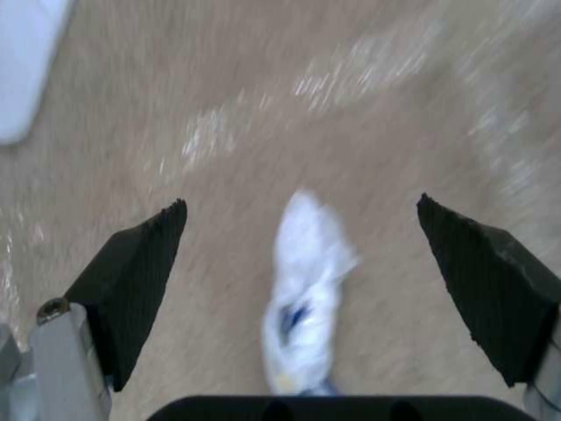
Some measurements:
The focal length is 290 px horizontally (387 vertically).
**i need the depth for the crumpled tissue located at (x=304, y=298)
Answer in m.**
0.249 meters.

**Distance to pixel (x=477, y=205) exceeds distance to pixel (x=506, y=288) by how much? Answer in m.**
0.187 meters.

**Tell me the distance from the viewpoint to pixel (x=405, y=309). Answer in m.**
0.275 meters.

